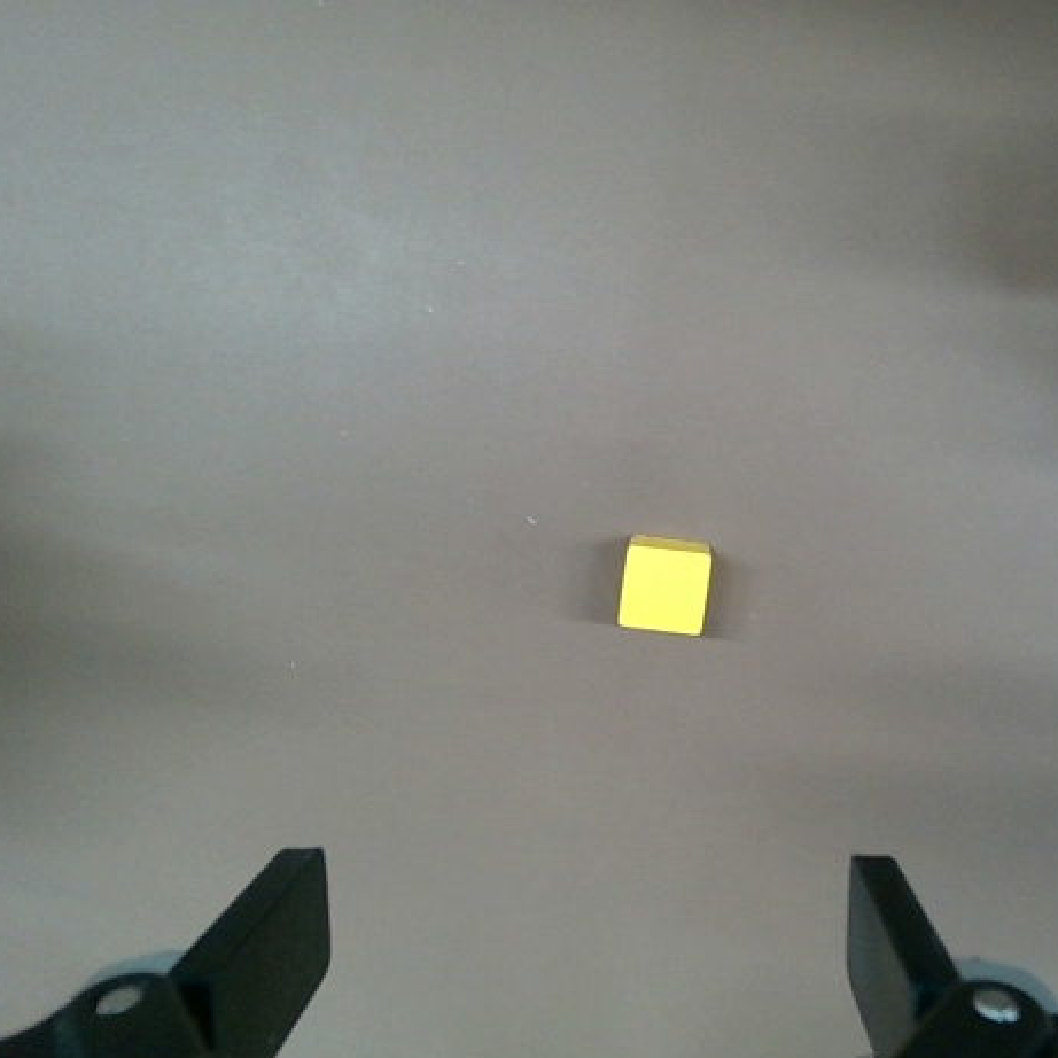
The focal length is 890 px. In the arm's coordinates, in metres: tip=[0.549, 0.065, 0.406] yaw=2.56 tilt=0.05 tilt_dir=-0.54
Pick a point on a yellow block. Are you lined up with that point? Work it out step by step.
Yellow block: at (664, 588)
Where the gripper would land: (659, 583)
Offset right in the picture ≈ 0.003 m
Offset up in the picture ≈ -0.003 m
Picture right, in the arm's axes = (cos(yaw), sin(yaw)) = (cos(2.56), sin(2.56)) = (-0.836, 0.549)
Picture up, in the arm's axes = (-sin(yaw), cos(yaw)) = (-0.549, -0.836)
Move = offset right × picture right + offset up × picture up = 0.003 × (-0.836, 0.549) + (-0.003) × (-0.549, -0.836) = (-0.001, 0.004) m
Goal = tip + move = (0.549, 0.065) + (-0.001, 0.004) = (0.548, 0.069) m
Length of the move = √((-0.001)² + 0.004²) = 0.004 m
Lined up (within 0.02 m)? 0.004 < 0.02, so yes
